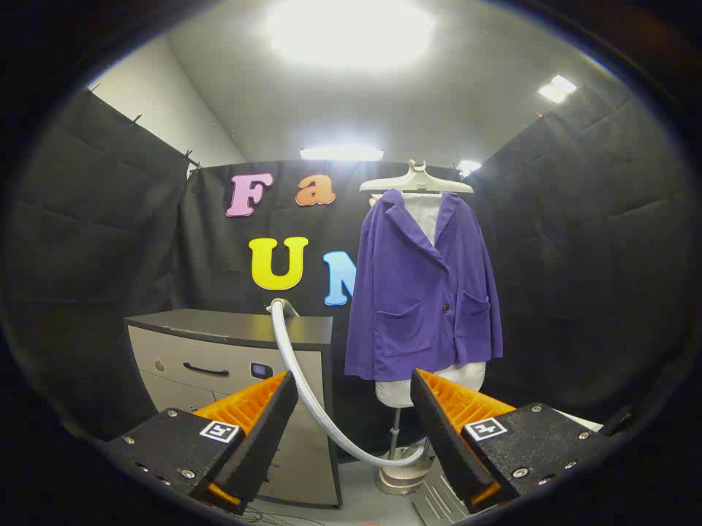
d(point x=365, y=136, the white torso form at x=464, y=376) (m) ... 3.11
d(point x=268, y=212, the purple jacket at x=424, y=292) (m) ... 1.02
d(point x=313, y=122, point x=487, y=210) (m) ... 2.28
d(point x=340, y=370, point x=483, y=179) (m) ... 1.51
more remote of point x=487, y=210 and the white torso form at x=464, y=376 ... point x=487, y=210
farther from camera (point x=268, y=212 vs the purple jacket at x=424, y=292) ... point x=268, y=212
